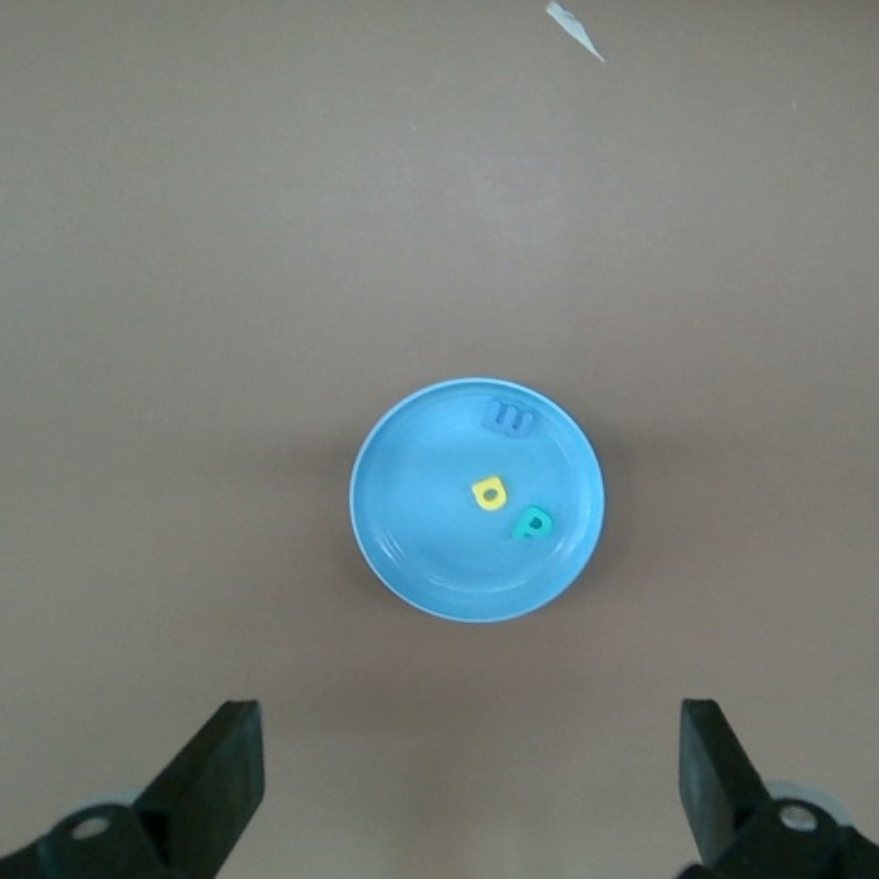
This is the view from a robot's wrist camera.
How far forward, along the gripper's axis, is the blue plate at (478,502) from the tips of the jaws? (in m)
0.409 m
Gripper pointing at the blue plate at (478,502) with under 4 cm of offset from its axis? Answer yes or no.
yes
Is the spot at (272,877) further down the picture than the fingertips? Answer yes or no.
yes
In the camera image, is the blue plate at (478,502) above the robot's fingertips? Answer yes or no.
yes
